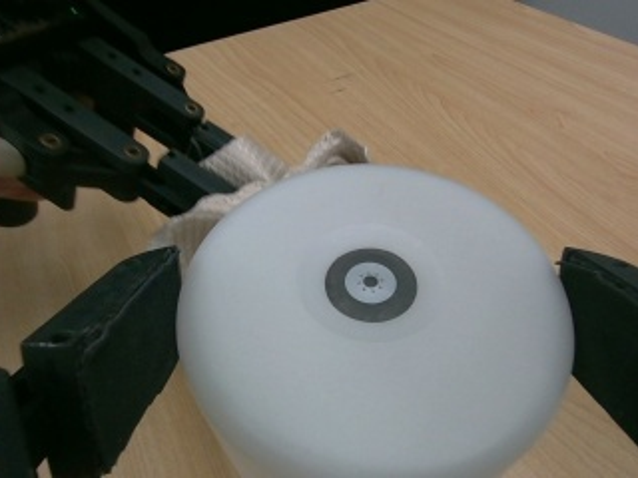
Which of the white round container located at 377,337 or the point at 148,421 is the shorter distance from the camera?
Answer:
the white round container located at 377,337
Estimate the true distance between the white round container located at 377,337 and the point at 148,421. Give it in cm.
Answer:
approx. 16.2 centimeters
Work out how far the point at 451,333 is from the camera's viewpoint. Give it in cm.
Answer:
approx. 7.3 centimeters
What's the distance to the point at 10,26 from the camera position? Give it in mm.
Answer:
approx. 134 millimeters
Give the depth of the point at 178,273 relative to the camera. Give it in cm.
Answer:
approx. 8.6 centimeters
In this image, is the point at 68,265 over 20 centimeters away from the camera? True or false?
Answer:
true
